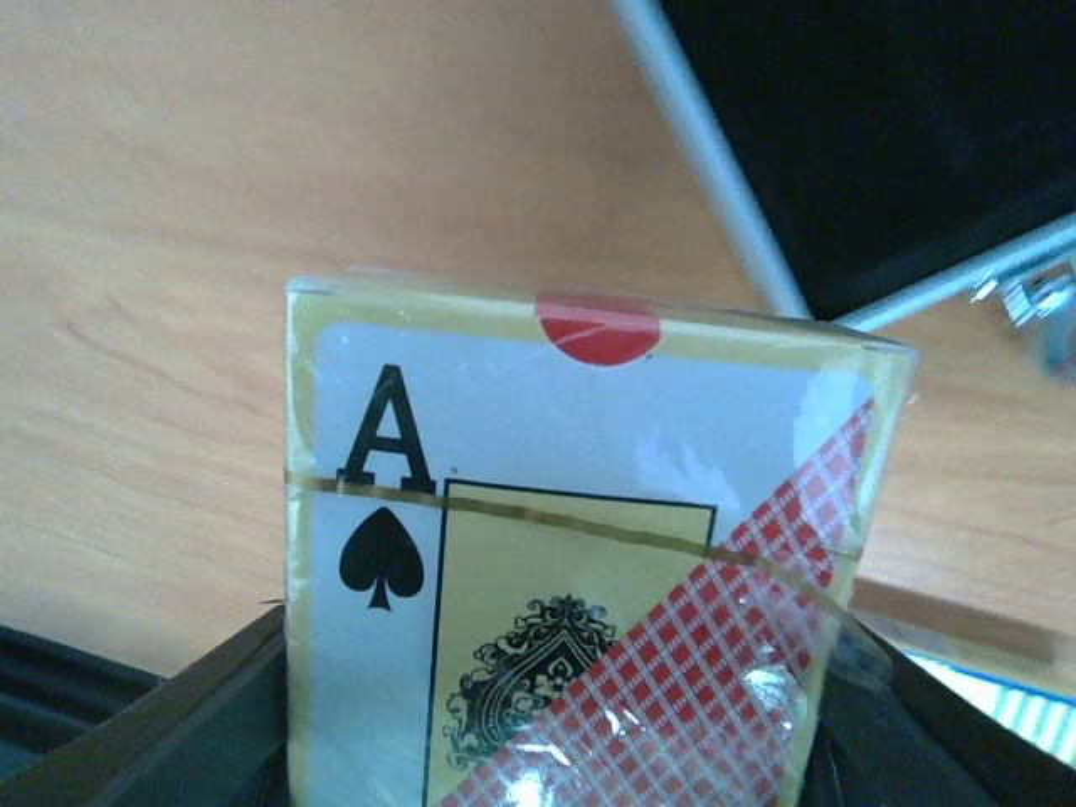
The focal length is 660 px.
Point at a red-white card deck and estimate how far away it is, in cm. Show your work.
Pixel: (589, 555)
Endpoints: (286, 541), (865, 541)
Apparent size = 865 - 286 = 579 px
Physical size ≈ 6.2 cm
Depth = focal length × physical size / apparent size = 660 × 6.2 / 579 = 7.1 cm
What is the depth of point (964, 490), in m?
0.180
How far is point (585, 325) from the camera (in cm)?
6.5
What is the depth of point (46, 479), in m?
0.234
